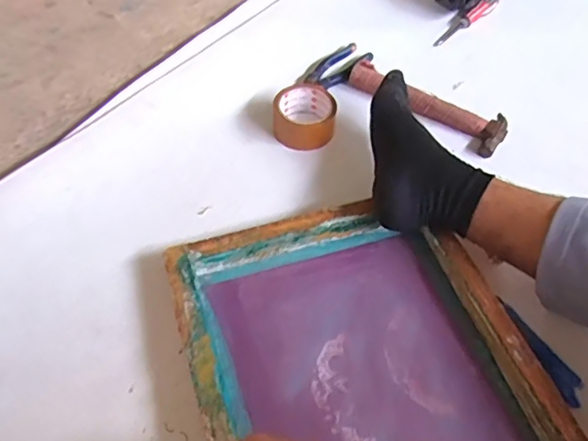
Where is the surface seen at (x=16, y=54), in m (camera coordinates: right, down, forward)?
(-0.506, -0.304, 0.968)

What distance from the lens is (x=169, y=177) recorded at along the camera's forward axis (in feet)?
2.511

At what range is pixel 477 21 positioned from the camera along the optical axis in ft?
3.137

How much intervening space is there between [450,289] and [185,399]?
13.50 inches

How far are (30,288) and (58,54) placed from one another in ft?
1.686

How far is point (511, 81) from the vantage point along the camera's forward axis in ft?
2.882

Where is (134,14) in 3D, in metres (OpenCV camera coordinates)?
(-0.310, -0.401, 1.032)

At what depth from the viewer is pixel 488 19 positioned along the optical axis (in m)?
0.958

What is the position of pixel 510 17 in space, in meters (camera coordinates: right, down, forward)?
(0.391, -0.366, 0.956)

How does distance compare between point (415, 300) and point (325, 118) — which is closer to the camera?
point (415, 300)

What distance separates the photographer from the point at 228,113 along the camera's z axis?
83.7cm

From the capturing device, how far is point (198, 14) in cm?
104.0

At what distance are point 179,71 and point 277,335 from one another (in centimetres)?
49.0

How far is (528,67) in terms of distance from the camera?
90.8cm

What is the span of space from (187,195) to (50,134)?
27.7cm

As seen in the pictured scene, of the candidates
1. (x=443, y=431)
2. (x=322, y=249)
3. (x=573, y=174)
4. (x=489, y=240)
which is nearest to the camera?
(x=443, y=431)

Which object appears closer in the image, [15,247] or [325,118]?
[15,247]

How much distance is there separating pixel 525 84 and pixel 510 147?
0.515 ft

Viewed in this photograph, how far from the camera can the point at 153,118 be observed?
32.08 inches

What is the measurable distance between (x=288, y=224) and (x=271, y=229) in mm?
24

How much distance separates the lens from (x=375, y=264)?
693 millimetres

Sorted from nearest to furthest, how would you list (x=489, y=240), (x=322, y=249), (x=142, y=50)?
(x=489, y=240) < (x=322, y=249) < (x=142, y=50)
